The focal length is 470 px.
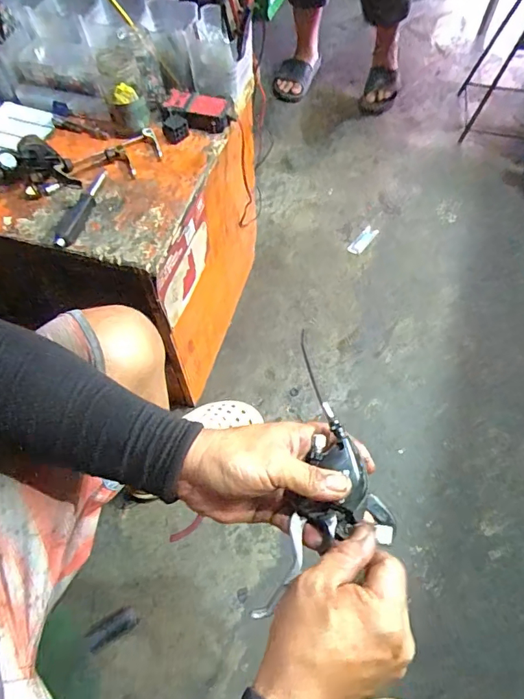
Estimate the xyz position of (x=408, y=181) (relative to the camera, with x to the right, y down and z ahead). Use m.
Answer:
(0.428, -0.490, 1.356)

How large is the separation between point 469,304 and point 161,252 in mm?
835

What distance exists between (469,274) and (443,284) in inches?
3.03

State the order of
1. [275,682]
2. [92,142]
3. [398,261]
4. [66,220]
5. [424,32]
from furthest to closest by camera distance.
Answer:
[424,32] → [398,261] → [92,142] → [66,220] → [275,682]

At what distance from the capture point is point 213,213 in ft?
2.689

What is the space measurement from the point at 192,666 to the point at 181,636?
50 millimetres

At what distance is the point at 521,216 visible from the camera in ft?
4.245

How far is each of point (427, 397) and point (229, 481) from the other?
2.552 feet

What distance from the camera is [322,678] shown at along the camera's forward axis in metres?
0.298

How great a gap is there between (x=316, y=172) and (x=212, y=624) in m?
1.177

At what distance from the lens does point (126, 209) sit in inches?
25.78

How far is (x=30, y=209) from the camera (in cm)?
65.6

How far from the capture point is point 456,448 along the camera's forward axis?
96.9 cm

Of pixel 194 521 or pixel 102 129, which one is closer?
pixel 102 129

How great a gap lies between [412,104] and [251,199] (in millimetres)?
899

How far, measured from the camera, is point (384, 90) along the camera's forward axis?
1457mm

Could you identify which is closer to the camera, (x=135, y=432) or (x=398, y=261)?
(x=135, y=432)

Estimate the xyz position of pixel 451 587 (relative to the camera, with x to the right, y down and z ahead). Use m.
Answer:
(0.345, 0.435, 0.850)

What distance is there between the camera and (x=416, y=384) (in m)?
1.040

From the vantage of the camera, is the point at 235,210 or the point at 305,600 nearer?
the point at 305,600

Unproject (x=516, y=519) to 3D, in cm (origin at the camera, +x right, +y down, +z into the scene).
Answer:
(48.9, 32.7, 89.3)

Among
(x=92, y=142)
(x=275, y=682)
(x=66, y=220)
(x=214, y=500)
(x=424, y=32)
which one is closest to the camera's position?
(x=275, y=682)

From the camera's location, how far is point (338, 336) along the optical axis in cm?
109.5
